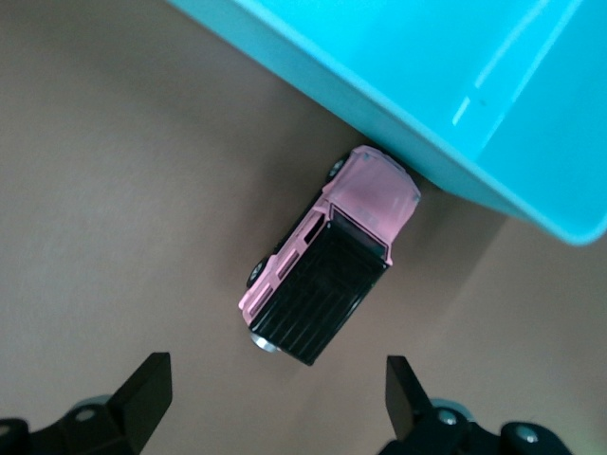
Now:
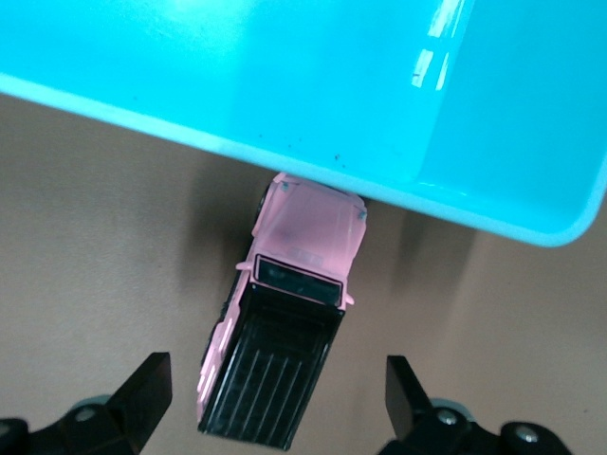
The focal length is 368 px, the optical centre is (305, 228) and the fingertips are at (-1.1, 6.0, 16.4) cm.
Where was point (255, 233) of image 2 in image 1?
[328, 189]
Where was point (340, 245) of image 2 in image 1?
[394, 216]
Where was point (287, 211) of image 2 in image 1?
[362, 177]
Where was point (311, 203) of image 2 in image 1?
[381, 176]
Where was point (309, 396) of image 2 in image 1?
[337, 330]
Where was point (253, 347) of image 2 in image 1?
[313, 271]
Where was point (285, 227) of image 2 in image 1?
[356, 189]
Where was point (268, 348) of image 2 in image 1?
[324, 276]
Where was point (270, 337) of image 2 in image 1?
[329, 268]
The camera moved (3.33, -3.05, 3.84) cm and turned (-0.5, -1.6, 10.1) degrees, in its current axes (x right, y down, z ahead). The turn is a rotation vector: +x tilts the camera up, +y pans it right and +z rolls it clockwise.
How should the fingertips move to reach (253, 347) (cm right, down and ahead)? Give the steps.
In image 1: (313, 271)
Lens distortion: small
With the camera's turn undone = (313, 271) rotated by (0.5, 1.6, -10.1) degrees = (330, 265)
Parallax in y = 265 - 347 = -82 px
Pixels from centre = 265 - 228 = 37 px
Depth = (focal length * move down - pixels from centre * move ahead) / parallax = (368 * (-3.05) - 37 * 3.84) / (-82) = (-1122.4 - 142.08) / (-82) = -1264.48 / (-82) = 15.4 cm
Right of the camera = (x - centre x) * depth / focal length = (253 - 305) * 15.4 / 368 = -2.2 cm
Down from the camera = (y - centre y) * depth / focal length = (347 - 228) * 15.4 / 368 = 5.0 cm
Offset = (right, down, depth) - fingertips = (-2.2, 5.0, 15.4) - (-1.1, 6.0, 16.4) = (-1.1, -1.0, -1.0) cm
Would the fingertips close on that exact spot? maybe
